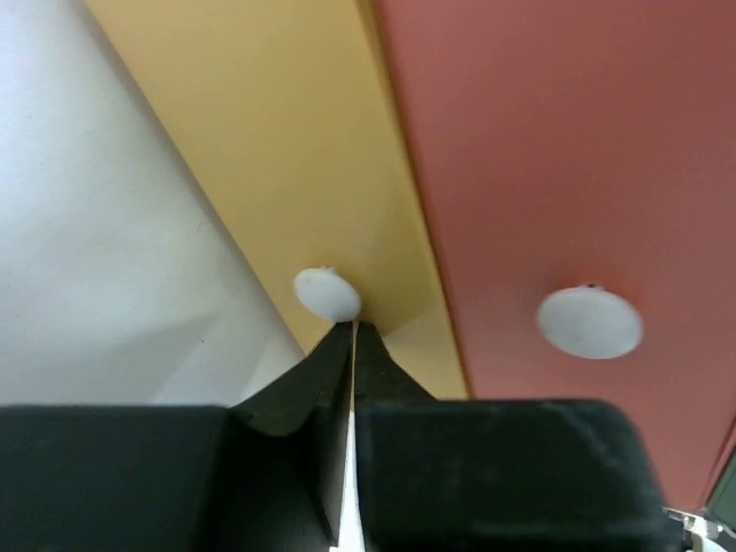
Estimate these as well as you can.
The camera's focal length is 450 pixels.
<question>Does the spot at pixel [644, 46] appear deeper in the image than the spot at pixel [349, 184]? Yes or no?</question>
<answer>No.</answer>
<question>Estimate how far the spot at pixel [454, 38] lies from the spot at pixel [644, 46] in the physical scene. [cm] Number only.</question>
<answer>2.8</answer>
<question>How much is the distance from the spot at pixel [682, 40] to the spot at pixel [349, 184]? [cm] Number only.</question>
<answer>6.6</answer>
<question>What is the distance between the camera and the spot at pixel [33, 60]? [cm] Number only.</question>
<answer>9.8</answer>
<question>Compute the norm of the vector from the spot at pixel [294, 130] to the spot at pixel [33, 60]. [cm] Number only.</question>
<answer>5.9</answer>
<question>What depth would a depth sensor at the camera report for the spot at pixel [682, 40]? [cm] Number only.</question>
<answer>6.2</answer>
